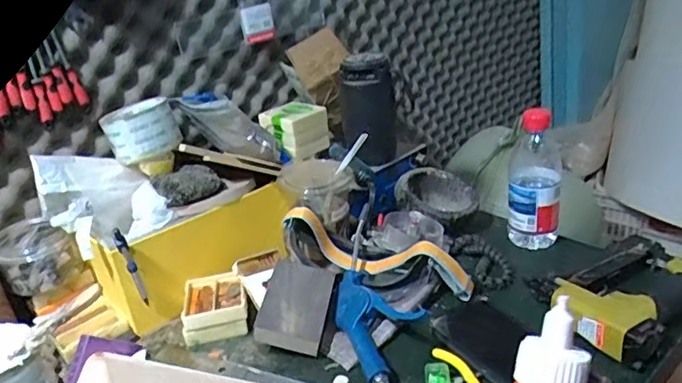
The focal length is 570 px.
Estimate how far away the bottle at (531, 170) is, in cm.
70.5
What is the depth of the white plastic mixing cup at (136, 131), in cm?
71.1
